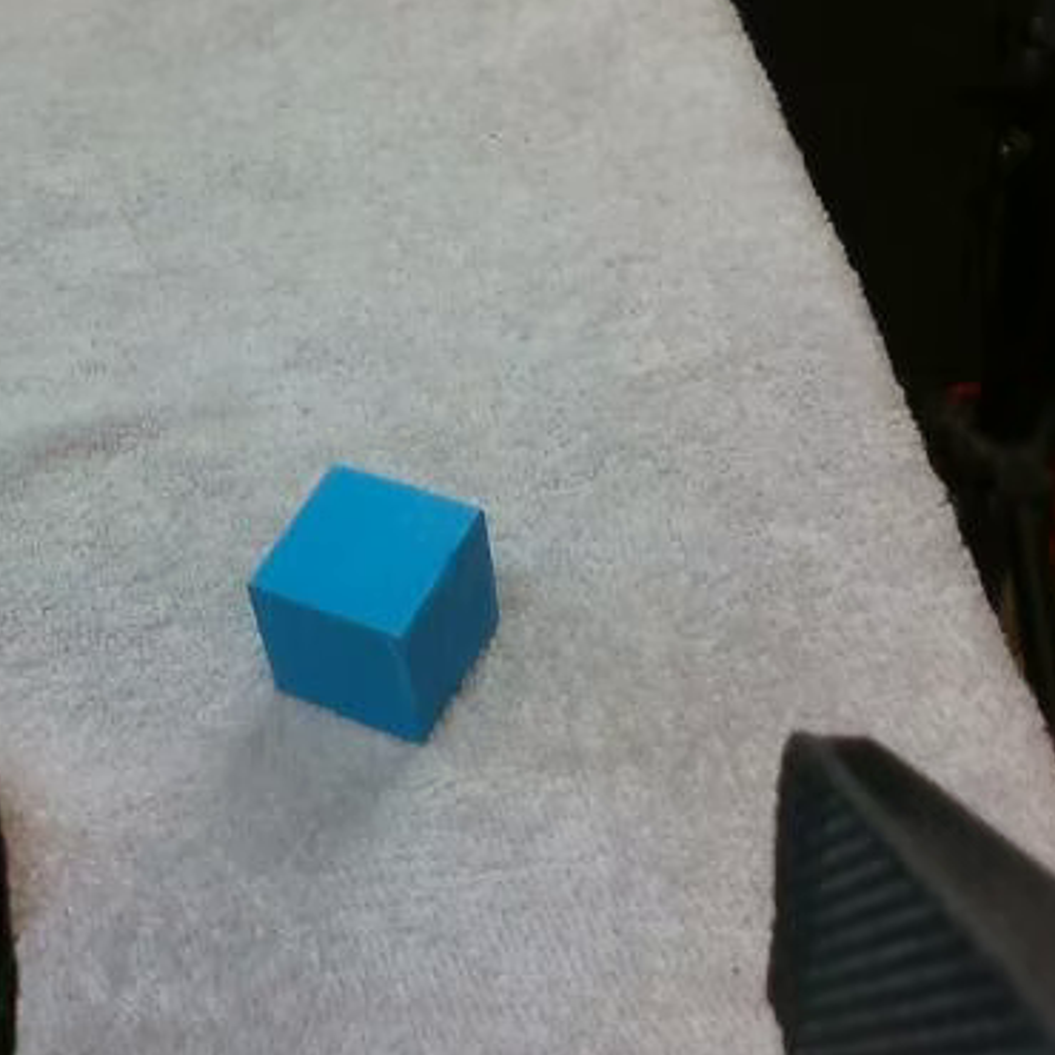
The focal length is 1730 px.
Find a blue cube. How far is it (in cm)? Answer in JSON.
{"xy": [372, 594], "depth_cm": 37.2}
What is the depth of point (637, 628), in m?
0.403
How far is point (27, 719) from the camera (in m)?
0.408
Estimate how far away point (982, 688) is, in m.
0.380
